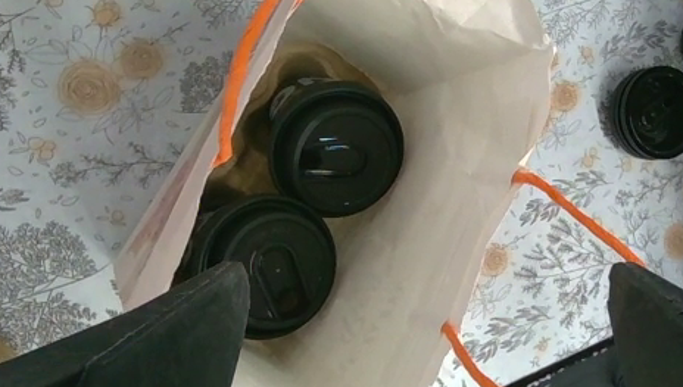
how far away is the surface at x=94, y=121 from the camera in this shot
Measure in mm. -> 482 millimeters
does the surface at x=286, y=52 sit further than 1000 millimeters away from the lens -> No
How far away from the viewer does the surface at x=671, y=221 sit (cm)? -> 61.9 centimeters
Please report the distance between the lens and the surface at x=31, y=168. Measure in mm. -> 472 millimeters
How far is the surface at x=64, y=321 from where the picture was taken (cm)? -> 47.8 centimeters
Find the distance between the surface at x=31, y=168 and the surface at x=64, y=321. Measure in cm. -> 10.9 centimeters
